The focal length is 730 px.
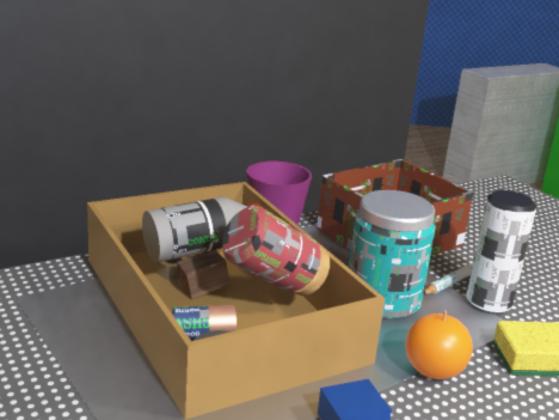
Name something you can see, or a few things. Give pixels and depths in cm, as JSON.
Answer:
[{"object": "battery", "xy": [206, 318], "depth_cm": 71.4}, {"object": "jar", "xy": [393, 248], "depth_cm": 75.6}, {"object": "block", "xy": [203, 273], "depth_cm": 78.7}]

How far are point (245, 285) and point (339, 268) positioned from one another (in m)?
0.137

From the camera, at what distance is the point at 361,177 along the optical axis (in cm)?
99.8

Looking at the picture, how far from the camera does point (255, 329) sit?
627 mm

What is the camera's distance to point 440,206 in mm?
913

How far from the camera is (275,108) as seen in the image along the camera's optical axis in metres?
1.271

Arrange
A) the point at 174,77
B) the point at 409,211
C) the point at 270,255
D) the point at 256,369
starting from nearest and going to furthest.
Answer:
the point at 256,369, the point at 270,255, the point at 409,211, the point at 174,77

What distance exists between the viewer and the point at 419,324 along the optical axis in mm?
696

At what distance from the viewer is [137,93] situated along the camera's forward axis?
1.126 meters

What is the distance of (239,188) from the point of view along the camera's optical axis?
919mm

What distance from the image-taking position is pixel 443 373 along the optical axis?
68.3 centimetres

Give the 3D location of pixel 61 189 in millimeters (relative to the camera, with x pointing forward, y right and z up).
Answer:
(1124, -334, 31)

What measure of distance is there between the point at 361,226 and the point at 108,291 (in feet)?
0.936

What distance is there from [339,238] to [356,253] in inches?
6.52

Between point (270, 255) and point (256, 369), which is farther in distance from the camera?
point (270, 255)

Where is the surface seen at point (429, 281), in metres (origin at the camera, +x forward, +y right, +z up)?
(0.881, 0.182, -0.087)

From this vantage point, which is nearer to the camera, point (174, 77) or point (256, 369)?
point (256, 369)

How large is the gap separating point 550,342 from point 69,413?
0.464 m
